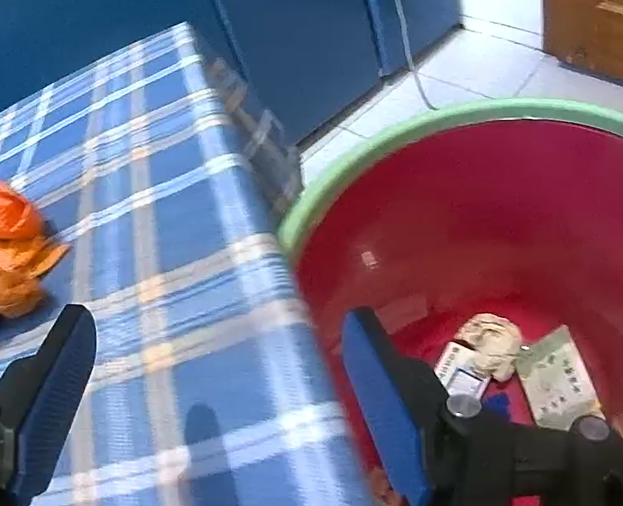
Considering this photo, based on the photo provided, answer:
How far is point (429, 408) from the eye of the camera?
0.08 metres

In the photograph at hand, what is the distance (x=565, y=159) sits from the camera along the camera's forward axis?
26.0 centimetres

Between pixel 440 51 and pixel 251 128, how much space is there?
98.7cm

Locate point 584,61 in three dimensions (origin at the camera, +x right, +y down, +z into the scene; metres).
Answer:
(0.738, -0.453, 1.008)

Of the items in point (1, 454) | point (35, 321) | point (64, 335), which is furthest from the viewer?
point (35, 321)

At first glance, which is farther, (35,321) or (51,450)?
(35,321)

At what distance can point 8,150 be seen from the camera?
34.6 cm

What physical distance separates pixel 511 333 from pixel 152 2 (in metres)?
0.71

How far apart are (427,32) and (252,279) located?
4.002ft

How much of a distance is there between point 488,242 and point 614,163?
4.67 inches

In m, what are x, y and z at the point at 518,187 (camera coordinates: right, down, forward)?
(0.138, -0.038, 0.290)

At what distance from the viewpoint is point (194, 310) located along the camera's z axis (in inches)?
7.54

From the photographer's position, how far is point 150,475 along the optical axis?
0.15 meters

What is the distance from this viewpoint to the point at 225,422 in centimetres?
15.7

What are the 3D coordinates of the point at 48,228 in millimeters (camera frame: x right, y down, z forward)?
(-159, -12, 255)

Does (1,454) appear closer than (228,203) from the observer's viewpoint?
Yes

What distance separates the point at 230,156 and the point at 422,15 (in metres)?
1.12

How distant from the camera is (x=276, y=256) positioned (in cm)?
20.2

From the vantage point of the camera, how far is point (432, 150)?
276 mm

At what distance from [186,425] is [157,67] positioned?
1.013 ft

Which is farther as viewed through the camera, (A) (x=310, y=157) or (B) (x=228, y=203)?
(A) (x=310, y=157)

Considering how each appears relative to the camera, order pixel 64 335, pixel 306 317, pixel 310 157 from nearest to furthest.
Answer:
pixel 64 335 → pixel 306 317 → pixel 310 157

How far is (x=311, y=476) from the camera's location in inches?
5.48
